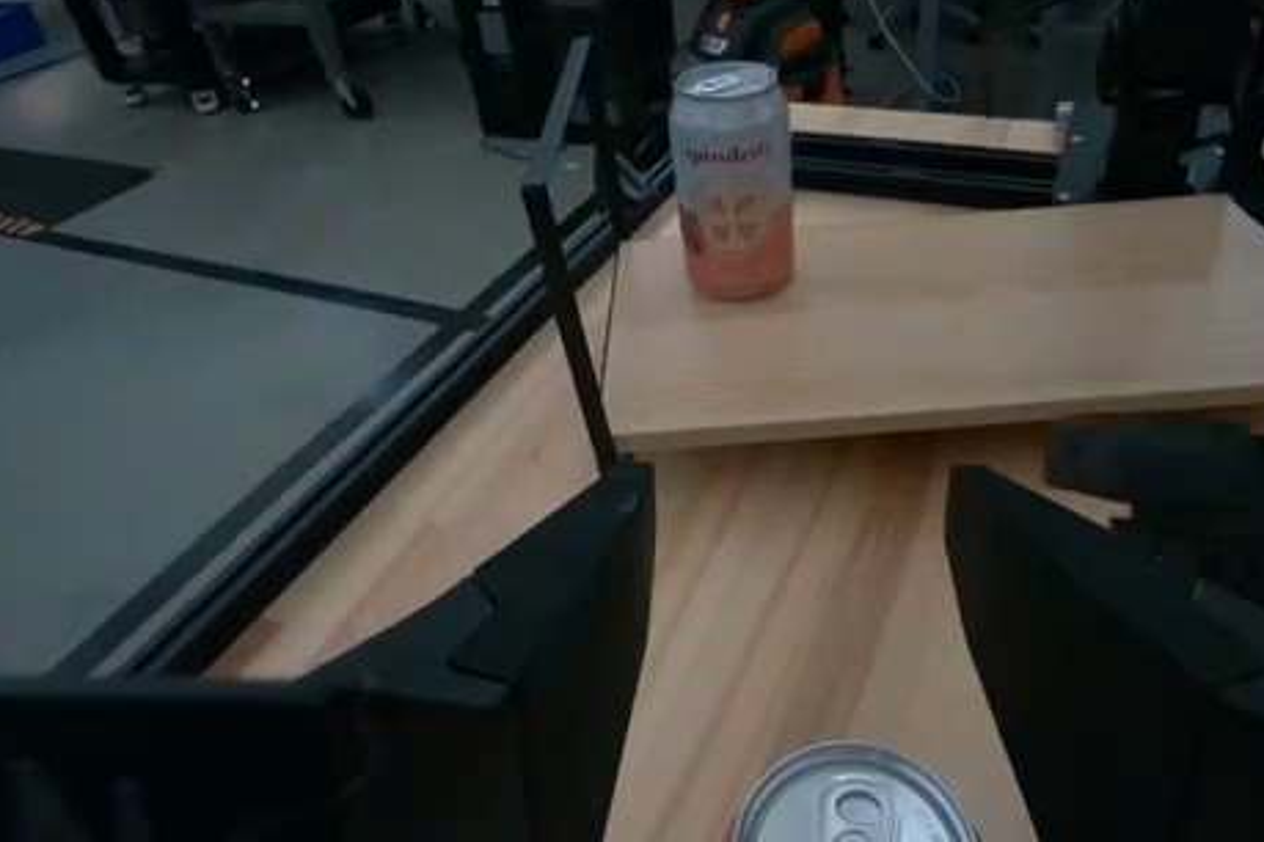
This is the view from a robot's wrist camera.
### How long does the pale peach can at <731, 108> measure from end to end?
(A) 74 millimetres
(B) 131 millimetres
B

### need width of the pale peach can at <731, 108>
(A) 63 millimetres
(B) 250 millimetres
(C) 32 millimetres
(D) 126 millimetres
A

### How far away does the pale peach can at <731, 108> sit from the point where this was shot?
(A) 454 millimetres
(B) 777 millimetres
A

